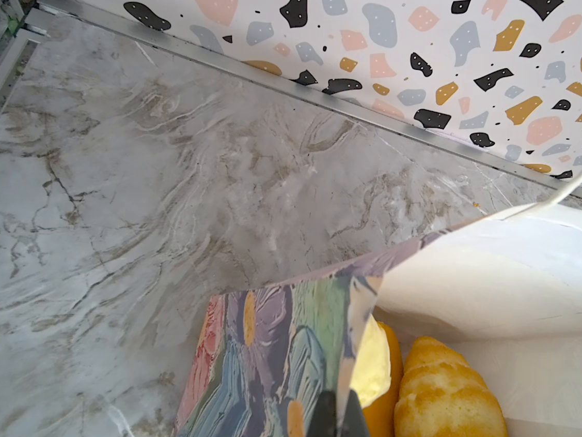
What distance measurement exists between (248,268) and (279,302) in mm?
219

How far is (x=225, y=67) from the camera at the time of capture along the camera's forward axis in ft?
1.458

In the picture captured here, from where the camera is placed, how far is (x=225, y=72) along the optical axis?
1.431 feet

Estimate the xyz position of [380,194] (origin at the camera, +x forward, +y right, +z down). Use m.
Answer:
(0.436, 0.118, -0.028)

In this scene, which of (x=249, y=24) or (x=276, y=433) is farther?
(x=249, y=24)

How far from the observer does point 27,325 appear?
300 millimetres

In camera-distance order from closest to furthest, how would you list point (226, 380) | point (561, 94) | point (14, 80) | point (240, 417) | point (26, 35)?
point (240, 417), point (226, 380), point (14, 80), point (26, 35), point (561, 94)

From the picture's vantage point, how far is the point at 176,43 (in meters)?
0.438

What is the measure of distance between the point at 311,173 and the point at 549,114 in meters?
0.373

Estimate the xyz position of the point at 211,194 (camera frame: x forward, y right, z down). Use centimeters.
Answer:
(37.6, -8.0, -2.3)

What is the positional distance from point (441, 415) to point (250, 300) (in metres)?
0.115

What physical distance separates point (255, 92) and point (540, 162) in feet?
1.639

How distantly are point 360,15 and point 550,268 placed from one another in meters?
0.333

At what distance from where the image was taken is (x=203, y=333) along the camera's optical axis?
31.1 cm

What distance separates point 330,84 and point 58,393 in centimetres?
42.5

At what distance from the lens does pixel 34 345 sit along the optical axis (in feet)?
0.973

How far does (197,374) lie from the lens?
0.280 meters

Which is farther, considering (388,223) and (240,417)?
(388,223)

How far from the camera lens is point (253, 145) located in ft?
1.345

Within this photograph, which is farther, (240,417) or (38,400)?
(38,400)

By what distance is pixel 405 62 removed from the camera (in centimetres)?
43.2

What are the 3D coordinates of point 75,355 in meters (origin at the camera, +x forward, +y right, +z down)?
(0.301, -0.169, 0.101)

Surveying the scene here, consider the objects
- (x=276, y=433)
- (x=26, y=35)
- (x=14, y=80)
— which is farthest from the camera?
(x=26, y=35)
